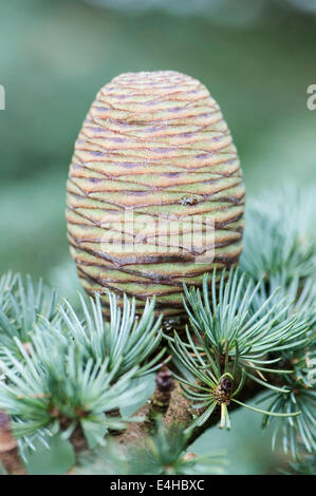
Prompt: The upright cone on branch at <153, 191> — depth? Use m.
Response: It's about 0.233 metres away.

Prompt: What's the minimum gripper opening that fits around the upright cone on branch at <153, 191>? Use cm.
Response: Approximately 5.4 centimetres.

